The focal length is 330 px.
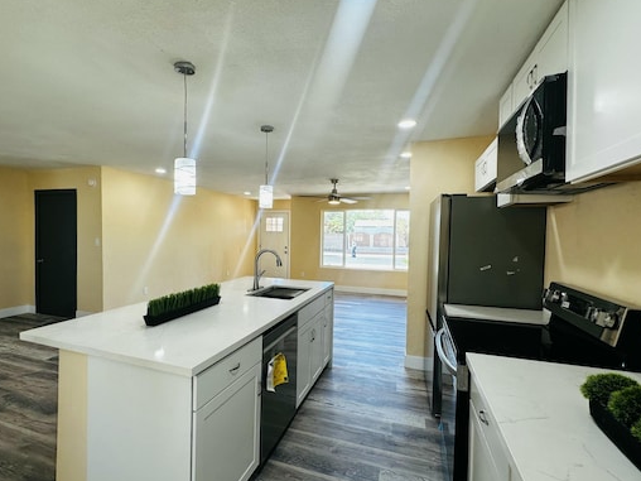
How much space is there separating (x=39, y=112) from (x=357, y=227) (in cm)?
658

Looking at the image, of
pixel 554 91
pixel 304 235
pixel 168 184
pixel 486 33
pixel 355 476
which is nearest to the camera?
pixel 554 91

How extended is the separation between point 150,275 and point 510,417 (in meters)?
6.00

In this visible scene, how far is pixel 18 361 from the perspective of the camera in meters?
3.27

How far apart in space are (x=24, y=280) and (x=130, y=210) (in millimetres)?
2178

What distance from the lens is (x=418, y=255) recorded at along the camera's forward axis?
3.63 meters

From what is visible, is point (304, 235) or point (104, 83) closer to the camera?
point (104, 83)

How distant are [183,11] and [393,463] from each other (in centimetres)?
278

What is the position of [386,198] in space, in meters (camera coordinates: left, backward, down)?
(-1.52, -8.01, -0.98)

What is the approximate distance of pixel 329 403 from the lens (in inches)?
112

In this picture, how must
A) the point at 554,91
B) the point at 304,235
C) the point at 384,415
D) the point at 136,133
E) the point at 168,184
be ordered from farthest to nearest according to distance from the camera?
the point at 304,235, the point at 168,184, the point at 136,133, the point at 384,415, the point at 554,91

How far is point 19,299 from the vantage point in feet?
16.9

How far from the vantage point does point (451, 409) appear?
1732 mm

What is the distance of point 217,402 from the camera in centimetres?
144

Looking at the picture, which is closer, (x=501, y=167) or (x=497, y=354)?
(x=497, y=354)

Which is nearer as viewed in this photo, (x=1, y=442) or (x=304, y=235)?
(x=1, y=442)

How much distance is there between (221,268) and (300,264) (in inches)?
79.6

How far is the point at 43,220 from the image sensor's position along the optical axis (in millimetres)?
5198

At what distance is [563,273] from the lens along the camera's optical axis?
7.17ft

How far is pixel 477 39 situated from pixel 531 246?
4.97ft

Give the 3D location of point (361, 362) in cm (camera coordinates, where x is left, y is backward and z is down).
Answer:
(-44, -376, 138)

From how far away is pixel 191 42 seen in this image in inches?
67.0

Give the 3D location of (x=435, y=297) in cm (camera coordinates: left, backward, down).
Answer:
(-94, -282, 47)
